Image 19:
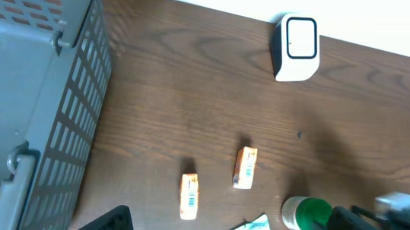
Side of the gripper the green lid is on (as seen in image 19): right
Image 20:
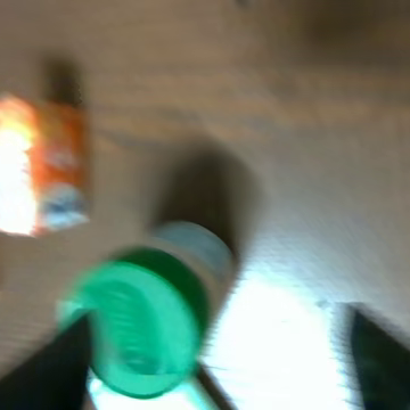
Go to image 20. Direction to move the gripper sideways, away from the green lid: right.
